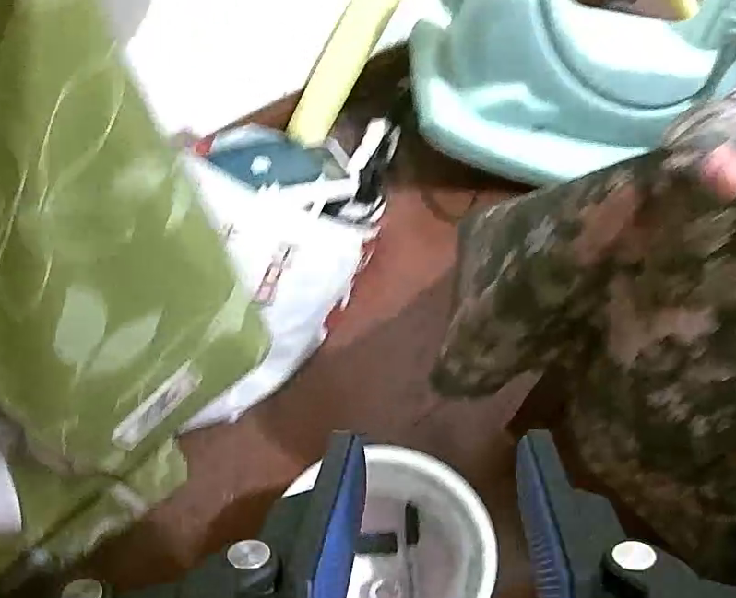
Depth of the spot at (524, 95) from the viewer in inches? Round it. Return JSON.
Answer: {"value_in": 28}
I'd like to know which is nearer the camera: the spot at (602, 438) or the spot at (119, 346). Return JSON.
Answer: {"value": "spot at (119, 346)"}
What is the true 3D distance from the spot at (602, 438) to the spot at (190, 52) in inches? Round it. Return JSON.
Answer: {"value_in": 25}
What depth does the camera see the spot at (153, 317) at in inches? Round it. Return JSON.
Answer: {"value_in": 10}
